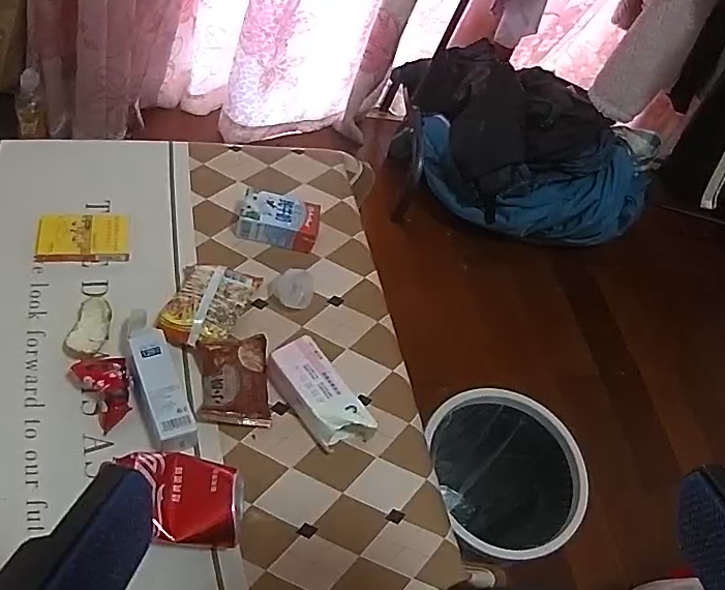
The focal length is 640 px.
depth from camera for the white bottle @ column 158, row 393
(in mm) 506
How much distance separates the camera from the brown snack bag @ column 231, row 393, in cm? 53.9
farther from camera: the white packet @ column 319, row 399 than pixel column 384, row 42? no
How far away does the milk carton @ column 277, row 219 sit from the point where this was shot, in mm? 660
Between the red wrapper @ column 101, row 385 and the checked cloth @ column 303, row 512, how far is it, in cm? 20.2
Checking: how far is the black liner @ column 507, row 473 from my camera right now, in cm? 92.1
